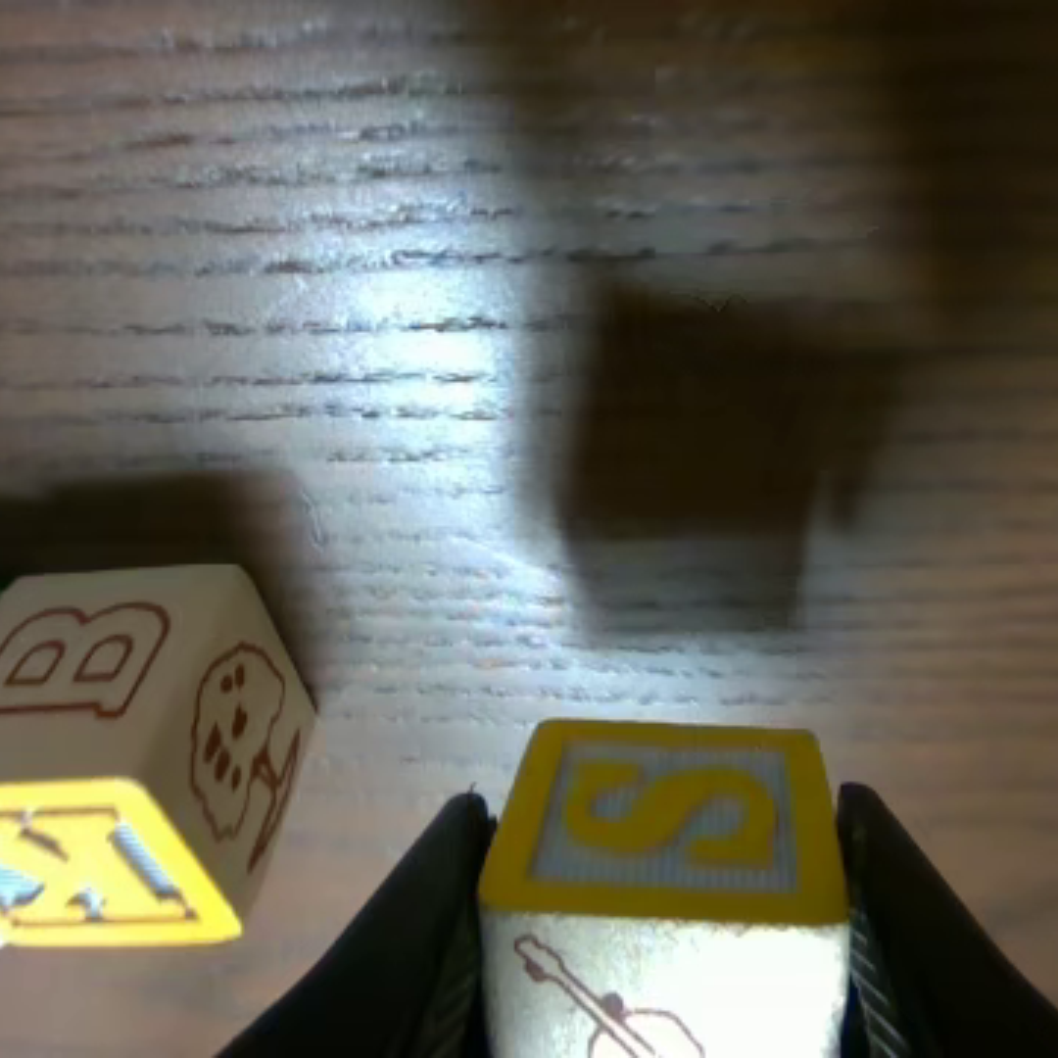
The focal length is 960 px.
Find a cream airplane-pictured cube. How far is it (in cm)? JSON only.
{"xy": [83, 777], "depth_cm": 8.8}
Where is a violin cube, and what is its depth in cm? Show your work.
Pixel: (665, 924)
Edges: (480, 889), (844, 889)
Size in the image = 844 - 480 = 364 px
Physical size ≈ 2.9 cm
Depth = focal length * physical size / size in the image = 960 * 2.9 / 364 = 7.6 cm
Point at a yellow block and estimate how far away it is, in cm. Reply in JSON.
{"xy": [63, 856], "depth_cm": 9.4}
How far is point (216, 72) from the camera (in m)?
0.077
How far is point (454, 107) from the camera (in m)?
0.078
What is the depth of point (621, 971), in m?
0.074
